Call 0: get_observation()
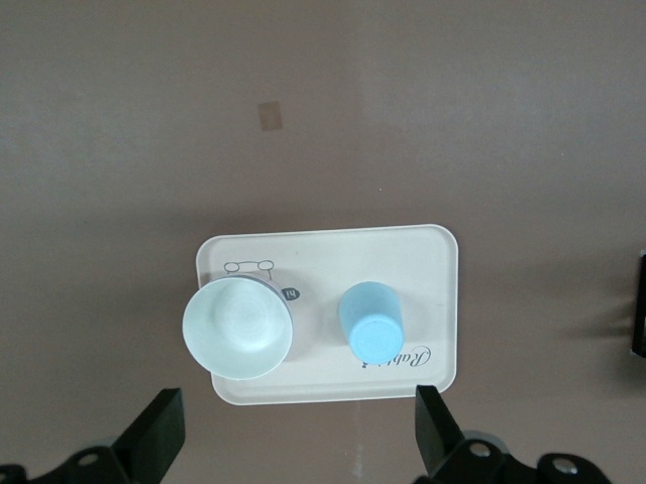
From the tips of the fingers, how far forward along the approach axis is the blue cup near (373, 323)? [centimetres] About 22.6 cm
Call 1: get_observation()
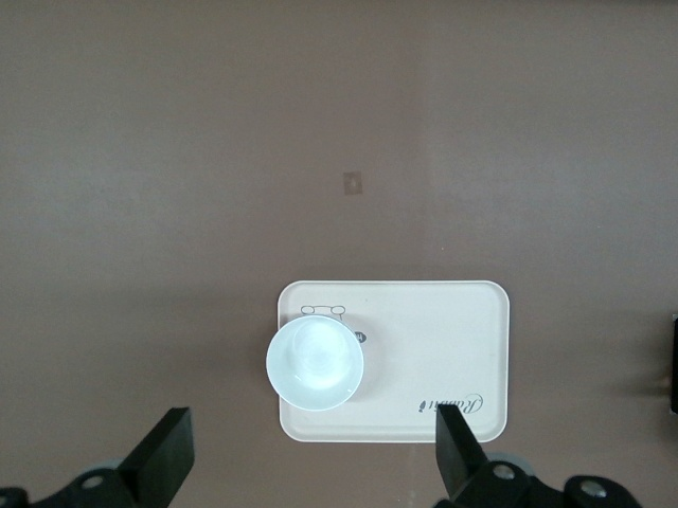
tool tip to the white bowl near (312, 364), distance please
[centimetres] About 38.5 cm
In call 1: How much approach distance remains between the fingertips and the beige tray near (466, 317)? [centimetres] About 38.2 cm
